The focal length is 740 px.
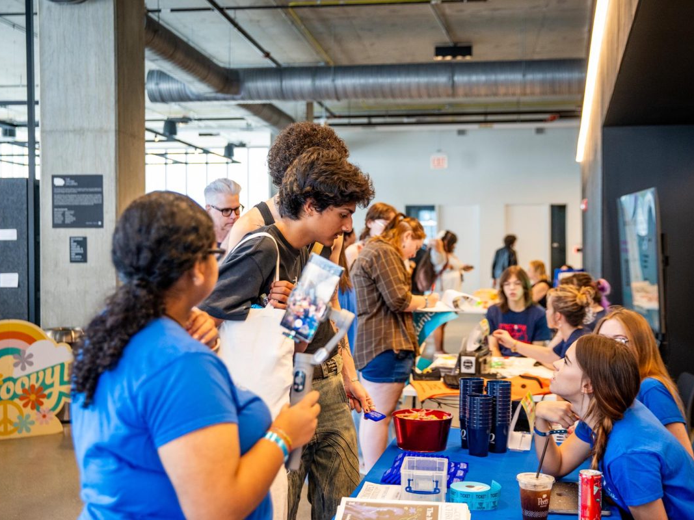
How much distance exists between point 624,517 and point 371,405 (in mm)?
824

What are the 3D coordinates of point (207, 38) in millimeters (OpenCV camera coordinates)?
(-2002, -3171, 10578)

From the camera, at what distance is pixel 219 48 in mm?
11148

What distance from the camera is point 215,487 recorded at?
1116 mm

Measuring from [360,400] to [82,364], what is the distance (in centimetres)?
135

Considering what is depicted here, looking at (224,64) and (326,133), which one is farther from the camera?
(224,64)

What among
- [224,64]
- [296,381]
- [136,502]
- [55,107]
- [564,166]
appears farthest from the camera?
[564,166]

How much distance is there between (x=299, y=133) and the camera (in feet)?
7.20

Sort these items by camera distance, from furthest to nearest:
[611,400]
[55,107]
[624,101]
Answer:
[55,107], [624,101], [611,400]

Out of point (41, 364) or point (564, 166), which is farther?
point (564, 166)

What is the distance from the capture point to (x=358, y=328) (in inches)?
162

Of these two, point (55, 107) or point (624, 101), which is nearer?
point (624, 101)

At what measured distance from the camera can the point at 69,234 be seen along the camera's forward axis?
572 centimetres

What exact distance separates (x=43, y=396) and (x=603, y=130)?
477 cm

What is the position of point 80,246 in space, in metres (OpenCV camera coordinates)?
(-2.06, -0.10, 5.72)

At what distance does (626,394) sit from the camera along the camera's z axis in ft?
6.69

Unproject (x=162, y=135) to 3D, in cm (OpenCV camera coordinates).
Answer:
(-359, -243, 1441)

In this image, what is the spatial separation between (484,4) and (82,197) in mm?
5563

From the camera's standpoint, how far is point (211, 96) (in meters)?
10.6

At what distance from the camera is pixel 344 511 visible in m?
1.72

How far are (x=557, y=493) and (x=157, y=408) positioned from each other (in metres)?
1.42

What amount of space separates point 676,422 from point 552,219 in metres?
14.9

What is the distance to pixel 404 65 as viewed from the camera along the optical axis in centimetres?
1014
